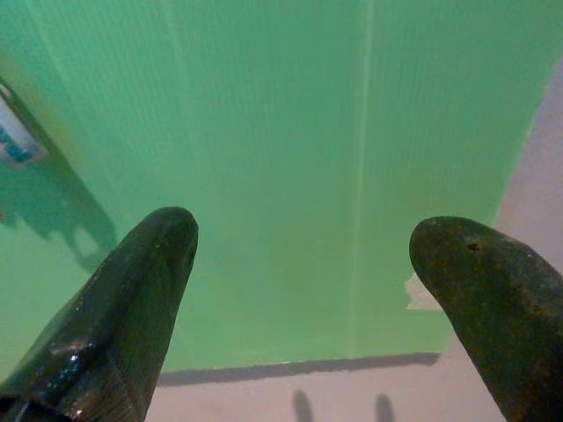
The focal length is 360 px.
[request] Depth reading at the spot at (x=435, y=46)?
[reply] 124 mm.
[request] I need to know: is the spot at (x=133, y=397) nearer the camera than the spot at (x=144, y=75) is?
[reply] Yes.
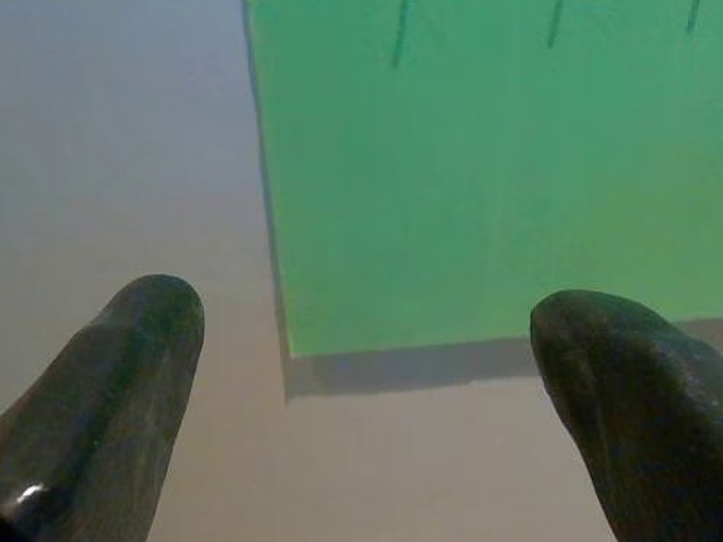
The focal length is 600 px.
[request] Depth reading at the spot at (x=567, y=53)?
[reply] 375 mm.
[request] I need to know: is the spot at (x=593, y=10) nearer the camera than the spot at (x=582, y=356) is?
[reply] No.
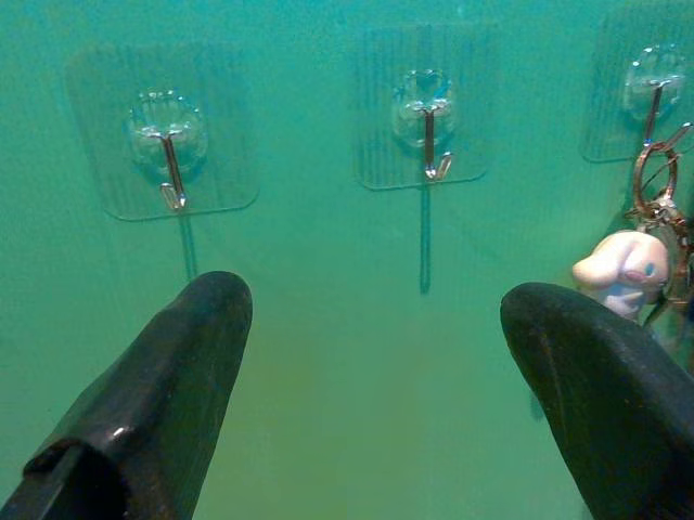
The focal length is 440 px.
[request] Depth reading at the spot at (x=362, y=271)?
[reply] 175 mm.
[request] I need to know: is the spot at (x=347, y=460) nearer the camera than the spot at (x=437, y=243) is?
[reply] No.
